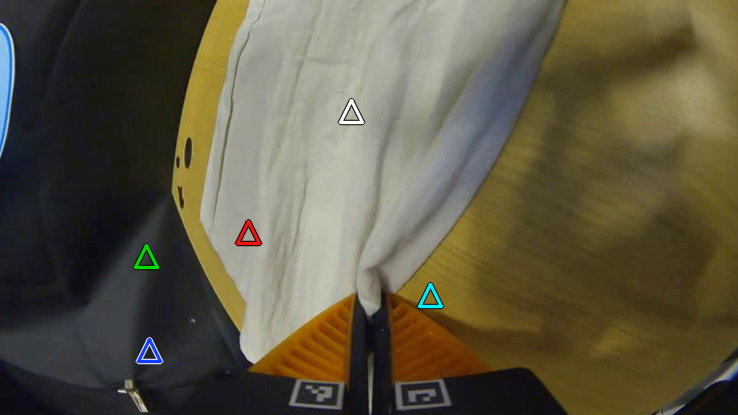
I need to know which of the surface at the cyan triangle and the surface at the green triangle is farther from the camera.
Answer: the surface at the green triangle
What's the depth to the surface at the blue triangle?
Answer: 460 millimeters
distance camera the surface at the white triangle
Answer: 159 millimeters
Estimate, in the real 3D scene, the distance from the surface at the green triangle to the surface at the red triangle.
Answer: 497 millimeters
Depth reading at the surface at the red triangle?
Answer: 264 millimeters
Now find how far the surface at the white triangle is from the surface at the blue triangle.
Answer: 687 millimeters
